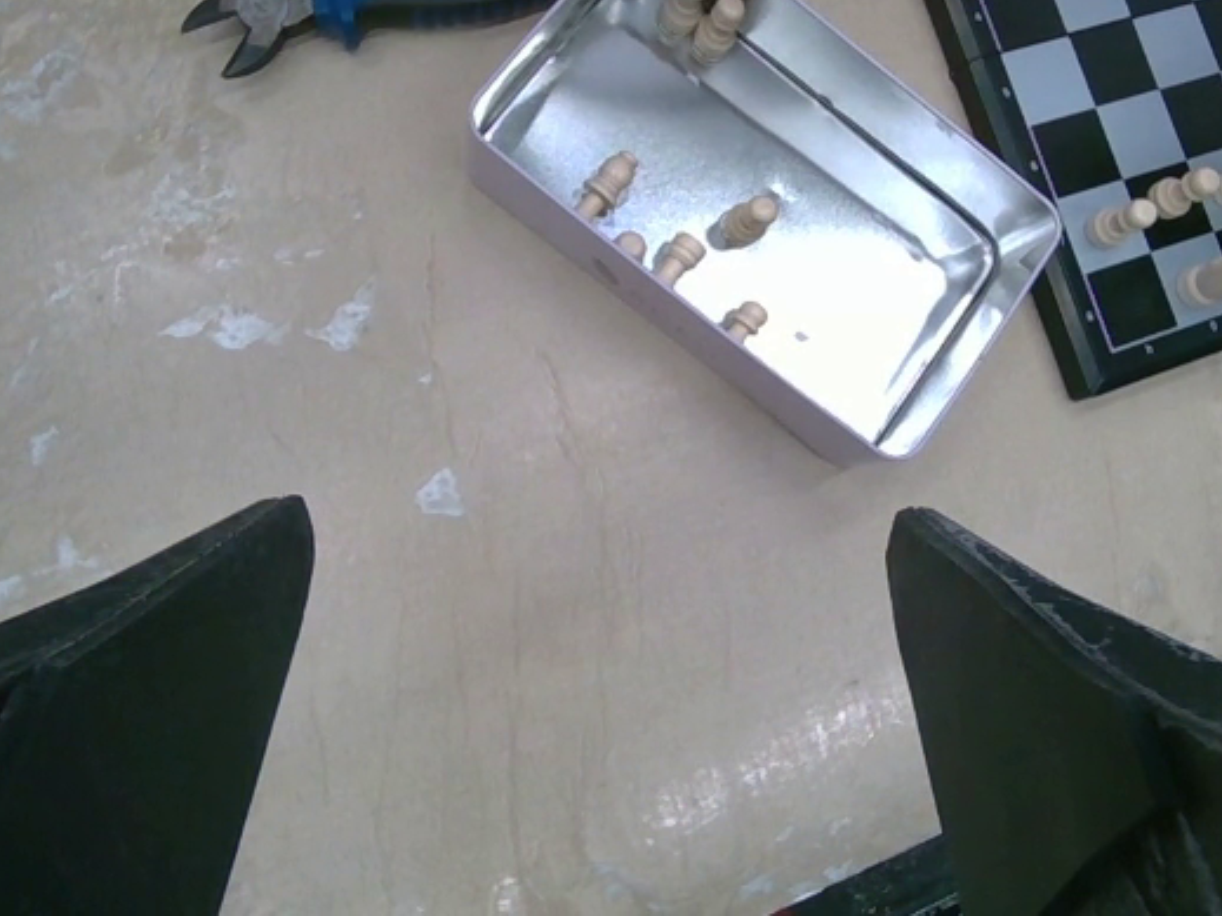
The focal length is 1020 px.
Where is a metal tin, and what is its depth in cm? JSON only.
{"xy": [902, 255], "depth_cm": 40.4}
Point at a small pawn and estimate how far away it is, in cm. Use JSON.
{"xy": [714, 38], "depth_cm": 39.2}
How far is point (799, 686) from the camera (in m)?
0.376
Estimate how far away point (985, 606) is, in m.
0.106
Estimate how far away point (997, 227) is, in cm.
39.1
